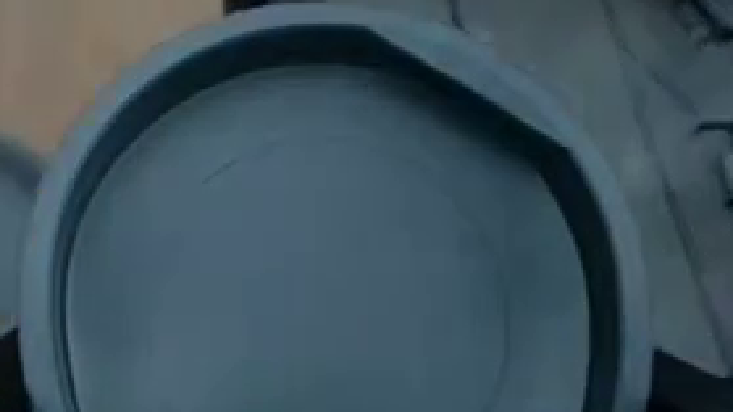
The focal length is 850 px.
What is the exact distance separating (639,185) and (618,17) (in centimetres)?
123.1

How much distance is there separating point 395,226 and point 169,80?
0.028 m

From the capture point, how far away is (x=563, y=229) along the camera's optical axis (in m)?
0.090

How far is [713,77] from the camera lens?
507.4 cm

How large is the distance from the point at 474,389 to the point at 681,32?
17.031 ft

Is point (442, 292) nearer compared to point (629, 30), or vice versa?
point (442, 292)

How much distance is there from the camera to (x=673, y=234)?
3743 mm

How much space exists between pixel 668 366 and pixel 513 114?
0.030 metres

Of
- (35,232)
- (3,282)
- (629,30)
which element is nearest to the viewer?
(35,232)

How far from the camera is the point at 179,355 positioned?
0.274 ft

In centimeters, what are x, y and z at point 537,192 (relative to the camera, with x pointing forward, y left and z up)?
(9.1, -1.7, 0.1)

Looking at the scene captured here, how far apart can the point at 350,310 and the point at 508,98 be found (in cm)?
2.7

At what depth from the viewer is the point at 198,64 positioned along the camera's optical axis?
8.7cm

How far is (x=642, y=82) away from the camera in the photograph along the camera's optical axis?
4391 mm

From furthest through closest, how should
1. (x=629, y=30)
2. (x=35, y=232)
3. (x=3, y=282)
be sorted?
1. (x=629, y=30)
2. (x=3, y=282)
3. (x=35, y=232)

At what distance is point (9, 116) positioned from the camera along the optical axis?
0.369 metres

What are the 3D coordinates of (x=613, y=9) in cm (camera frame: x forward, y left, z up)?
(453.5, -123.6, 100.2)

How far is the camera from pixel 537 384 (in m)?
0.086

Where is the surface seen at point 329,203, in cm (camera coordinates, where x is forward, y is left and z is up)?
(8.9, 0.4, 0.0)

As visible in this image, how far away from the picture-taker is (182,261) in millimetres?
86
